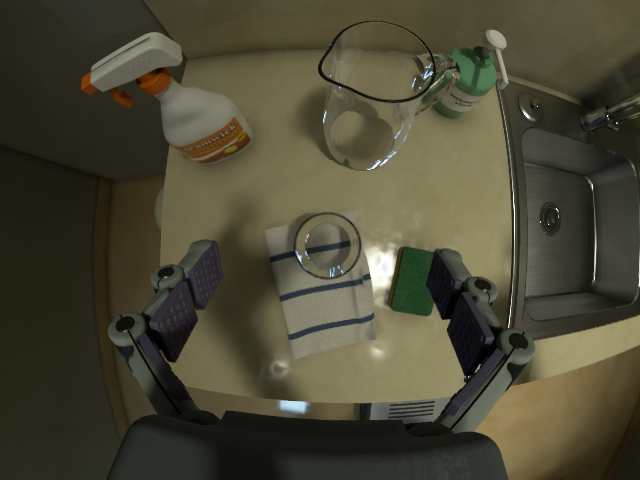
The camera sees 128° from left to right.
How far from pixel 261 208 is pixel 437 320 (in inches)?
12.99

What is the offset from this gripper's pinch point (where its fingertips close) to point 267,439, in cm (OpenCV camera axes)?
(-1.2, 2.5, -9.6)

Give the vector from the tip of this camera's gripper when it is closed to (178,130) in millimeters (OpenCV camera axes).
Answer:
(-177, -147, 167)

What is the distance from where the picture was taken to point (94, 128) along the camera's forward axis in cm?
68.7

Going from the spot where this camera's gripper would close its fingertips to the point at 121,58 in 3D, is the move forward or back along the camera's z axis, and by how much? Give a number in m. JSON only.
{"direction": "forward", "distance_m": 0.030}

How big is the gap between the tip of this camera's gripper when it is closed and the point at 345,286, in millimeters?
292

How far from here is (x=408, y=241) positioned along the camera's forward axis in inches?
16.72

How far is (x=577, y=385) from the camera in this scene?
1.26m

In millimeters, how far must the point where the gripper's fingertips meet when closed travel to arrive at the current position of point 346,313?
303

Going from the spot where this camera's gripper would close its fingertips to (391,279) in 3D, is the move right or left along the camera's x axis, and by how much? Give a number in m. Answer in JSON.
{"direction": "right", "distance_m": 0.106}

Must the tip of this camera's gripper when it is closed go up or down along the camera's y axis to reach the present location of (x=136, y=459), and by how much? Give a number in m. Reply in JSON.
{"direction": "down", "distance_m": 0.028}

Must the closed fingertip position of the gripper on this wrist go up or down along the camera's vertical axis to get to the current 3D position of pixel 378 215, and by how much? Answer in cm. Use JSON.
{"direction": "up", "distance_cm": 4.8}

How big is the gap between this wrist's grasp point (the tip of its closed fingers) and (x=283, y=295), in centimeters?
29.3

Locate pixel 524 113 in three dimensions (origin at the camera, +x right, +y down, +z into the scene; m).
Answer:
(0.393, -0.243, 0.415)

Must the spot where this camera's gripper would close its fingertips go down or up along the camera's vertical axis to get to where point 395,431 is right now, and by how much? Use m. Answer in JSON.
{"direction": "down", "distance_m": 0.027}

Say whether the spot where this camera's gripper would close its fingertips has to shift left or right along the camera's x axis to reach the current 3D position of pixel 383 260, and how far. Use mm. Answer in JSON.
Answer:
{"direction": "right", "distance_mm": 94}

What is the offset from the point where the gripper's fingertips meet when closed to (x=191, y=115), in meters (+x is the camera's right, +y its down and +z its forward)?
(-0.152, -0.156, 0.149)

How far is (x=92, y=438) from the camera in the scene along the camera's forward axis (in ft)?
3.25

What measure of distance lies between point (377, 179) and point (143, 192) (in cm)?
144.3

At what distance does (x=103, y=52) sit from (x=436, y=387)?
877 mm
